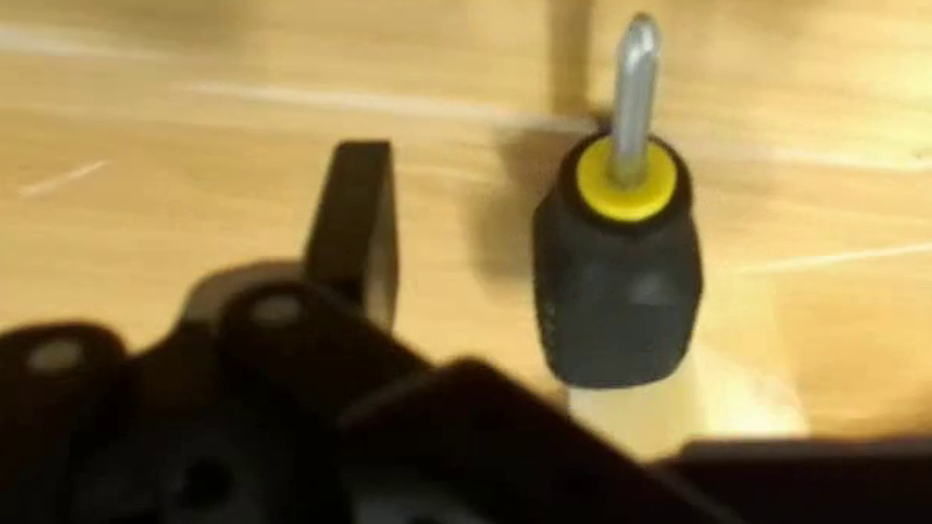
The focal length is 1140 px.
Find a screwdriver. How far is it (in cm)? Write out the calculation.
Location: (614, 215)
Opposite edges: (534, 213), (691, 193)
Span in the image = sqrt((691 - 534)^2 + (213 - 193)^2) = 158 px
Actual span ≈ 2.8 cm
Depth = focal length * actual span / span in the image = 1140 * 2.8 / 158 = 20.2 cm
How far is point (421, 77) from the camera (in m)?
0.186
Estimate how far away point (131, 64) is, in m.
0.178
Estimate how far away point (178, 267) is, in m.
0.227
